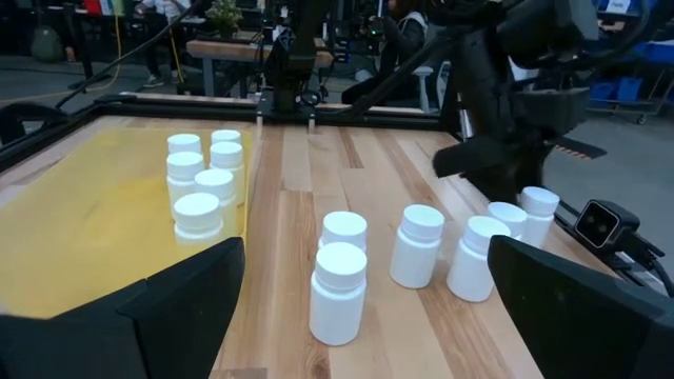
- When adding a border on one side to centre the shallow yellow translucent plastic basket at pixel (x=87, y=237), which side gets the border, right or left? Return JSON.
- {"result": "left"}
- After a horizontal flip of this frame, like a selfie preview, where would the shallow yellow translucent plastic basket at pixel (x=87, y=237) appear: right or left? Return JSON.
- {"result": "right"}
